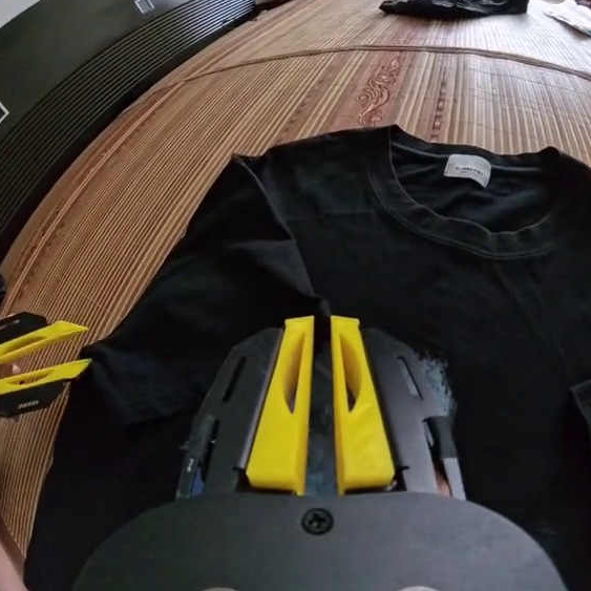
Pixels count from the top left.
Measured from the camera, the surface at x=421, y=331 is twenty-five centimetres away.
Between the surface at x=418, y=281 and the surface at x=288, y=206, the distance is nineteen centimetres.
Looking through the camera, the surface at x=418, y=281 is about twenty-seven centimetres away.
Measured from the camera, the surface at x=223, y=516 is five centimetres away.
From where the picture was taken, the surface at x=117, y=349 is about thirty-five centimetres away.
